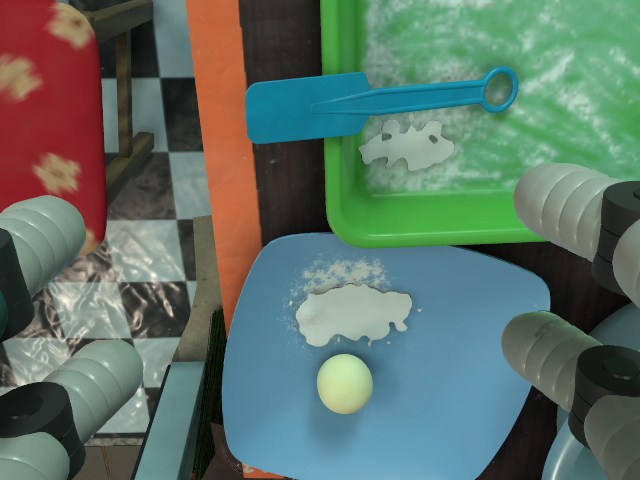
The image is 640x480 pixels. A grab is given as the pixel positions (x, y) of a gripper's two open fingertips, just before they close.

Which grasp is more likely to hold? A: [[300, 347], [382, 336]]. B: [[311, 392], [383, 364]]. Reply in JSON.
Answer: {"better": "B", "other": "misses"}

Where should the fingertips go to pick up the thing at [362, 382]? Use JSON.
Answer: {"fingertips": [[303, 376], [383, 370]]}

